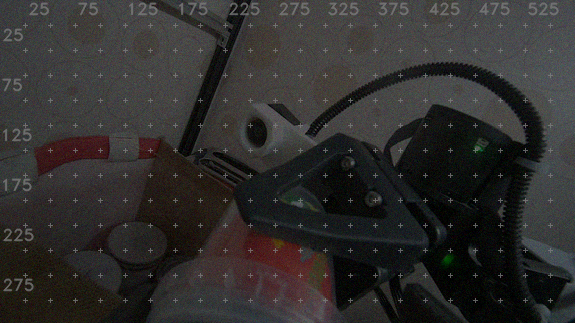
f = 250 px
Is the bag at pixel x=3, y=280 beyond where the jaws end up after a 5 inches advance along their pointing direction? no
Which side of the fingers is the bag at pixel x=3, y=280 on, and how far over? left 7.6 inches
